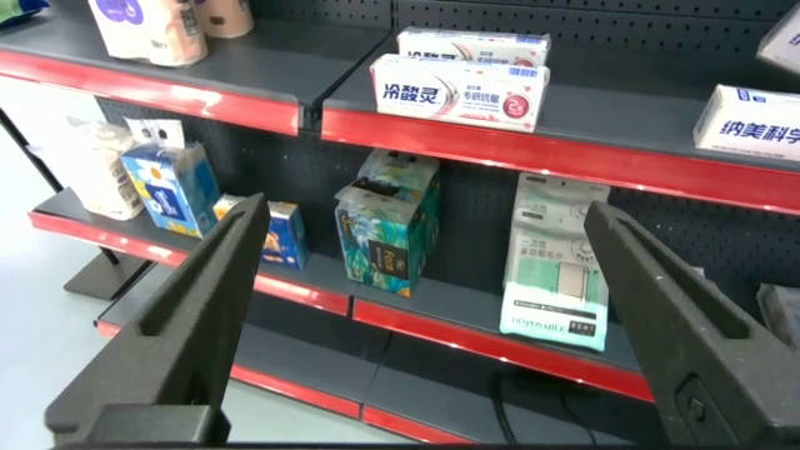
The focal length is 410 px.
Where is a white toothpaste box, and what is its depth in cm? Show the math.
Pixel: (468, 93)
Edge pixels: (373, 85), (541, 100)
Span in pixels = sqrt((541 - 373)^2 + (100 - 85)^2) = 169 px
Real span ≈ 19.0 cm
Distance = focal length * real span / span in pixels = 410 * 19.0 / 169 = 46.1 cm
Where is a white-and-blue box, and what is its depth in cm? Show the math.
Pixel: (170, 173)
Edge pixels: (159, 146), (194, 236)
Span in pixels = sqrt((194 - 159)^2 + (236 - 146)^2) = 97 px
Real span ≈ 19.5 cm
Distance = focal length * real span / span in pixels = 410 * 19.5 / 97 = 82.4 cm
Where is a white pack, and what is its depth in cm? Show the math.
Pixel: (748, 125)
Edge pixels: (745, 154), (753, 90)
Span in pixels = sqrt((753 - 745)^2 + (154 - 90)^2) = 64 px
Real span ≈ 6.4 cm
Distance = focal length * real span / span in pixels = 410 * 6.4 / 64 = 41.0 cm
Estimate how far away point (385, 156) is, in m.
0.763
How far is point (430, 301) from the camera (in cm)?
76.4
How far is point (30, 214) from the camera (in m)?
0.996
